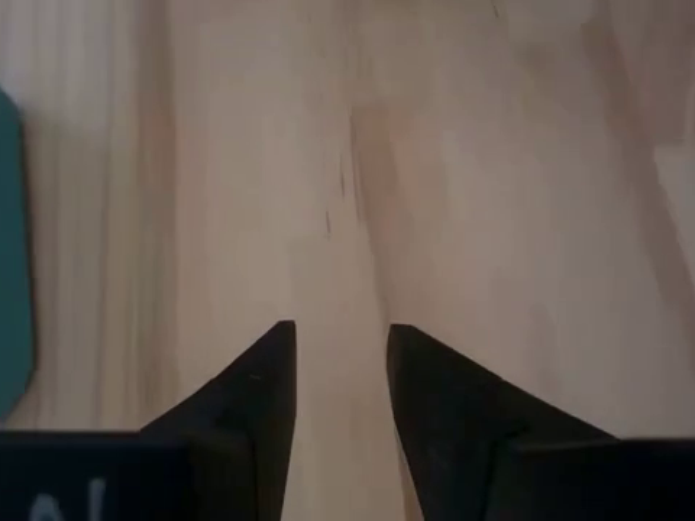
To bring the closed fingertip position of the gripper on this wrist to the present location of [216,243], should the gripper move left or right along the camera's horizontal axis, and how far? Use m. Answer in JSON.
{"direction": "left", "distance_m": 0.077}

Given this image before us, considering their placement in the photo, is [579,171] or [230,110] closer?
[579,171]

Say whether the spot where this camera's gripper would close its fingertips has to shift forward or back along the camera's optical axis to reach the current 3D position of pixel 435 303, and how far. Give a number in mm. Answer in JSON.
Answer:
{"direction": "forward", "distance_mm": 130}

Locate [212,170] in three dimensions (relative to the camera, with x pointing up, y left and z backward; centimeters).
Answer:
(5.5, 8.3, -28.1)

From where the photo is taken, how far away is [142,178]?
11.36 inches

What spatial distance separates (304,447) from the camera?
232 millimetres

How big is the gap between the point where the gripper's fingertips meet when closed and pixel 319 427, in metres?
0.140

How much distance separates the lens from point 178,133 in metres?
0.292

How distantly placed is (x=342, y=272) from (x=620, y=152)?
0.149 m

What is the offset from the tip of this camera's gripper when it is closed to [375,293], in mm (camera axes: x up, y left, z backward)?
(3, -14, -136)

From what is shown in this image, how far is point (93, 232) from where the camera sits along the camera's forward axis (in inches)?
11.22

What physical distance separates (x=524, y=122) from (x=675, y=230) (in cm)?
8.6

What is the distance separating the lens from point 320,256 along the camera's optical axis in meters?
0.256

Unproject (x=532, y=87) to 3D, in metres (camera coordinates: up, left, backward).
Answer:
(0.092, -0.097, -0.257)

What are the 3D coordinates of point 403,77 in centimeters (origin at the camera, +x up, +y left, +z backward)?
(10.5, -3.1, -27.4)

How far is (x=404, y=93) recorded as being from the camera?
0.271 metres

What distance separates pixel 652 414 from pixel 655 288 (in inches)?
2.19

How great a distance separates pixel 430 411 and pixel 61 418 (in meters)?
0.260

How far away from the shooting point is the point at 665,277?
22.4cm

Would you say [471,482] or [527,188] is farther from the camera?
[527,188]

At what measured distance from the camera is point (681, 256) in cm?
22.5

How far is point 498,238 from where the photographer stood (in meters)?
0.241

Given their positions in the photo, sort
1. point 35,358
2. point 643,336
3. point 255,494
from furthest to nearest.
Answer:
1. point 35,358
2. point 643,336
3. point 255,494

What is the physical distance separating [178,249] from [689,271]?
0.258 m

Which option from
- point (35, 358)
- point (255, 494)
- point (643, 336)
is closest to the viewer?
point (255, 494)

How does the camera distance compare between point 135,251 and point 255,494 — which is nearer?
point 255,494

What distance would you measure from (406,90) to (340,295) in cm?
12.4
